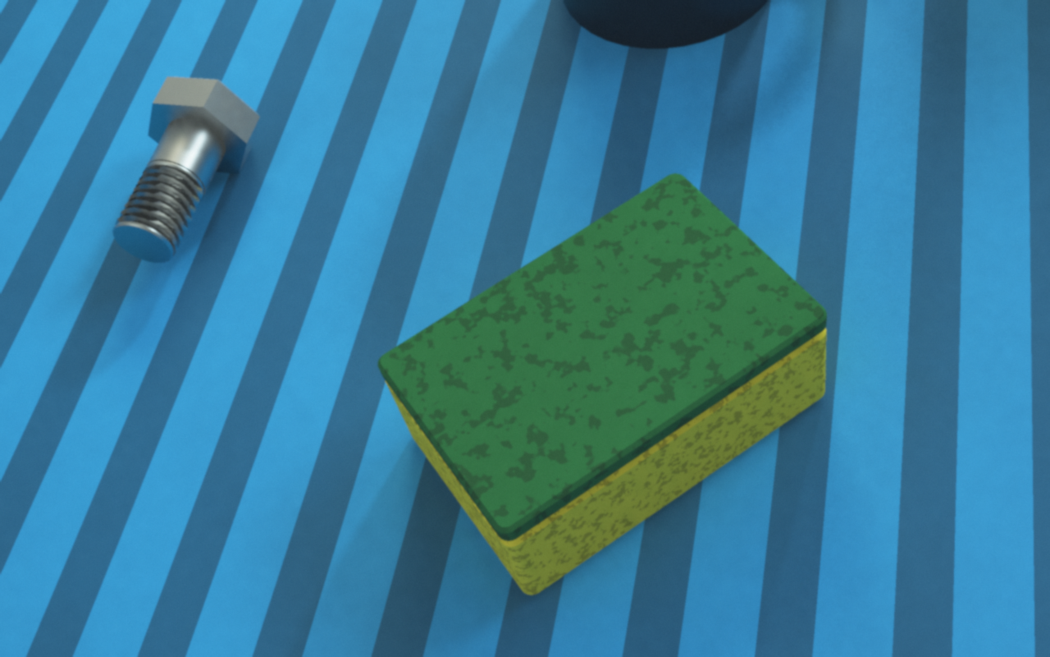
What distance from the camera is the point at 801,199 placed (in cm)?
37.9

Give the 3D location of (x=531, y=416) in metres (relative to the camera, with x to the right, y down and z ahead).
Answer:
(0.002, 0.021, 0.308)

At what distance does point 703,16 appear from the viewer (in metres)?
0.415

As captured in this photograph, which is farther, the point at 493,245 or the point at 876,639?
the point at 493,245

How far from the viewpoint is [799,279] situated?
1.192 feet

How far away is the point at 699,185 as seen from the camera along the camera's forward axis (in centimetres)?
38.9

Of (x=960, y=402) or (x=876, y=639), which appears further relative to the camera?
(x=960, y=402)

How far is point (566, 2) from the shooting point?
439 mm

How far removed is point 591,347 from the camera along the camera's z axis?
0.317 m

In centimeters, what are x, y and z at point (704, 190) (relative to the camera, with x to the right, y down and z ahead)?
(5.3, -4.1, 38.8)

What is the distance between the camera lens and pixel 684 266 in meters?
0.326

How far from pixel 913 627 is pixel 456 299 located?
15.6cm

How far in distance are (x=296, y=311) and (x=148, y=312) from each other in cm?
4.8

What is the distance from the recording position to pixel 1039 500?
12.37 inches

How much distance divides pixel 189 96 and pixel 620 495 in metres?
0.193

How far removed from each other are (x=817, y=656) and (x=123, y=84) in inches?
12.21

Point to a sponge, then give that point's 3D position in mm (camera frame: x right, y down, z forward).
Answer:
(608, 378), at (20, 12, 311)

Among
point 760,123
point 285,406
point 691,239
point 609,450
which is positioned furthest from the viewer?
point 760,123
